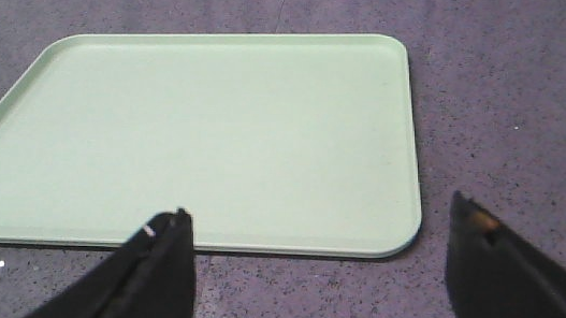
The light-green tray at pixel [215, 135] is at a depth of 17.5 inches.
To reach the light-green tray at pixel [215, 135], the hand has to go left.
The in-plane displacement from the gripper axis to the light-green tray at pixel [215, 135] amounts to 3.3 inches left and 4.4 inches down.
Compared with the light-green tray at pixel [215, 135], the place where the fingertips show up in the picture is lower.
